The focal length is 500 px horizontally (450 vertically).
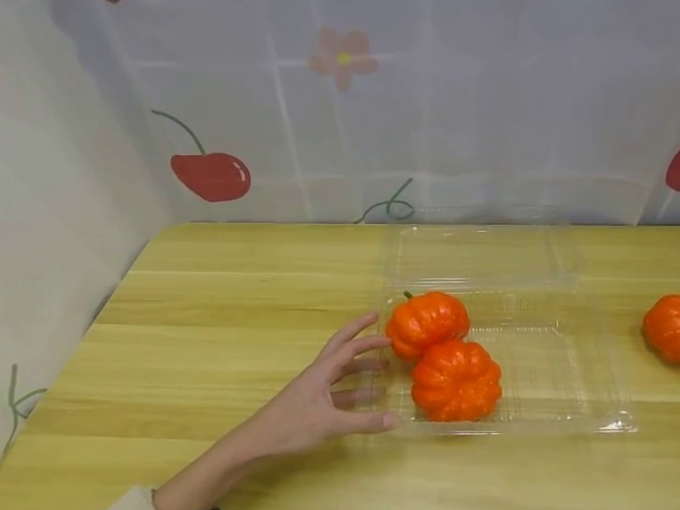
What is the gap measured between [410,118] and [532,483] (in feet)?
1.41

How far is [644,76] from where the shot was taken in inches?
18.42

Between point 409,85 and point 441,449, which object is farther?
point 409,85

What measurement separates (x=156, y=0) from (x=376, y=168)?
28.4 centimetres

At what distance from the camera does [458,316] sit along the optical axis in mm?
454

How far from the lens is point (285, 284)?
623mm

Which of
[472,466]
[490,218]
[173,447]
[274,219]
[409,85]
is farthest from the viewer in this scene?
[274,219]

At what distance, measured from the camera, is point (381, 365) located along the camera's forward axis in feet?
1.56

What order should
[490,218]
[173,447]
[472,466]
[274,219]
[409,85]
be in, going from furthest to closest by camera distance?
[274,219]
[490,218]
[409,85]
[173,447]
[472,466]

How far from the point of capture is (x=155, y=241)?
2.340ft

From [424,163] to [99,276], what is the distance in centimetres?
41.3

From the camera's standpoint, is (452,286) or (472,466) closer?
(472,466)

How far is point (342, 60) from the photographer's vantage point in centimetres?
52.3

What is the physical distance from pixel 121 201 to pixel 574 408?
0.58 metres

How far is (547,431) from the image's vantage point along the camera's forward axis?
16.57 inches

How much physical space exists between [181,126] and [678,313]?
0.58m

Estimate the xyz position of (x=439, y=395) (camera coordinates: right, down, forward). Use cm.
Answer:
(8.4, 13.2, 41.1)

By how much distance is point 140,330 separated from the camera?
1.992 feet

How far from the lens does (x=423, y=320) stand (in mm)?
444

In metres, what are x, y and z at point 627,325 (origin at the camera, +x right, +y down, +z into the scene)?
(0.300, 0.083, 0.479)

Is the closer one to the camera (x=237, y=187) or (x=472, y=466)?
(x=472, y=466)

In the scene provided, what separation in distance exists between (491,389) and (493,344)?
9.1 cm

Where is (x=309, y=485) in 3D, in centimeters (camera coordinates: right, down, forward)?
(-2.5, 22.1, 43.5)
